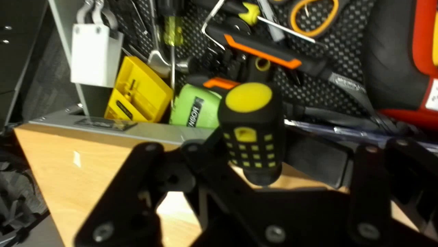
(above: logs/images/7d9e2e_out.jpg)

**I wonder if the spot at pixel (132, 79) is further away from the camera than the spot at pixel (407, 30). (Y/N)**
Y

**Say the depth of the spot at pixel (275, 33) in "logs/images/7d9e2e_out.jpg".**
30.2 cm

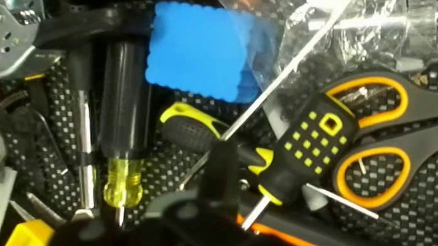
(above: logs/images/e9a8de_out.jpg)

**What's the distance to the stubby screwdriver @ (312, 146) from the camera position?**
28.5 cm

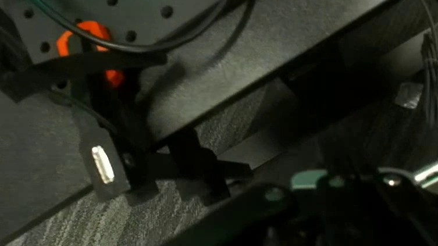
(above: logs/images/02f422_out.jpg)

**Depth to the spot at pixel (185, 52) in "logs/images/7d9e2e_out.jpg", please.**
36.3 cm

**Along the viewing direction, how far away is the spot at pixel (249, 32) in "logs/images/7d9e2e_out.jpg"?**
30.8 cm

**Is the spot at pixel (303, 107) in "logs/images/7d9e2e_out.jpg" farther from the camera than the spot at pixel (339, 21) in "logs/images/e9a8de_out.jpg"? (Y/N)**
Y

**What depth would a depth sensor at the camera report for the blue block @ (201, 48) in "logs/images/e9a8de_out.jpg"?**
30.5 cm

